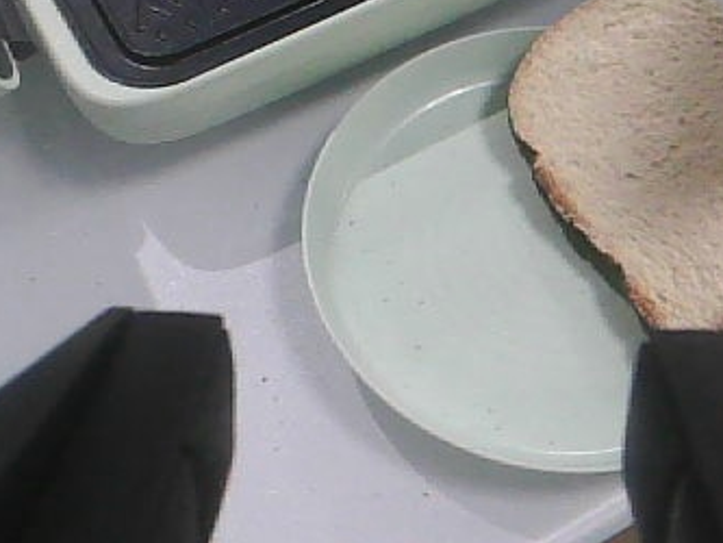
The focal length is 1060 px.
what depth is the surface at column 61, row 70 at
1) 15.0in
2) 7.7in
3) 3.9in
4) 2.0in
1
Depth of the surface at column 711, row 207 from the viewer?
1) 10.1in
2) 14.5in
2
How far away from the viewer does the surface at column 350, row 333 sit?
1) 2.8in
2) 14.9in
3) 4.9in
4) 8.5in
2
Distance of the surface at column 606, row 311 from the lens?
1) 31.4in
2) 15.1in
2
